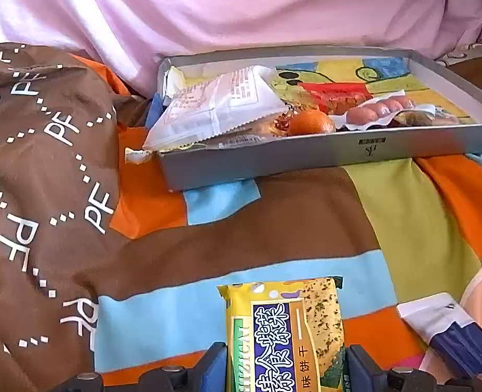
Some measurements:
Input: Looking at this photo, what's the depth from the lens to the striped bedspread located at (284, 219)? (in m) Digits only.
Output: 0.276
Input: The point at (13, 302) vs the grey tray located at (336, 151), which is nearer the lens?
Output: point at (13, 302)
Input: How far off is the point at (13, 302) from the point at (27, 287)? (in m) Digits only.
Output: 0.020
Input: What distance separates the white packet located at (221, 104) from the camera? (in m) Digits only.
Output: 0.272
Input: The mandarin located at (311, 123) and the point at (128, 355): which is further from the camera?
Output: mandarin located at (311, 123)
